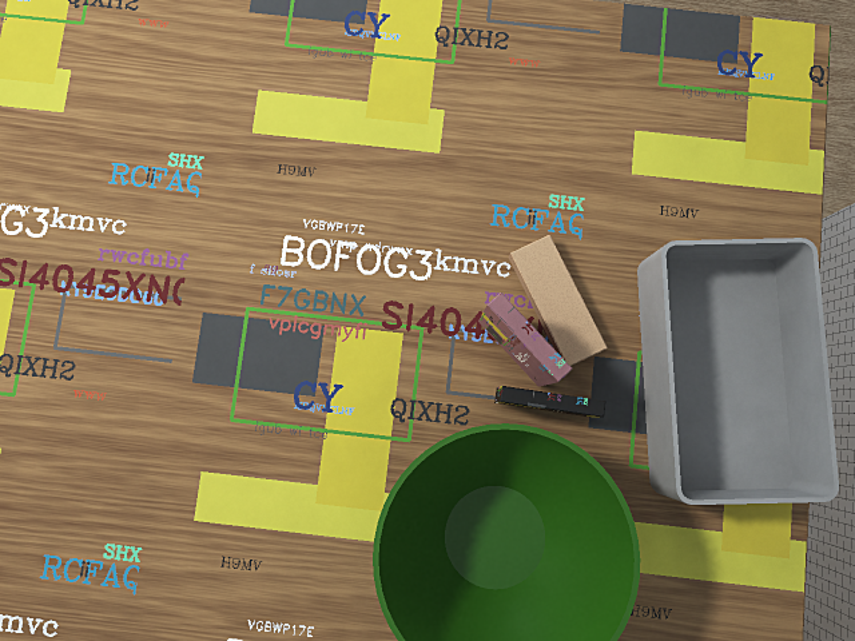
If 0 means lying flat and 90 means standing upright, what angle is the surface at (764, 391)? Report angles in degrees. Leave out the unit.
0
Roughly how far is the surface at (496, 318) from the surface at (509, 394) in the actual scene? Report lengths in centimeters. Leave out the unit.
6.1
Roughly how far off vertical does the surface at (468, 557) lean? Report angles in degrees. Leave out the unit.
90
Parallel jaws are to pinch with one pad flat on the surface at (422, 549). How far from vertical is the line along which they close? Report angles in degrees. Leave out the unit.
51
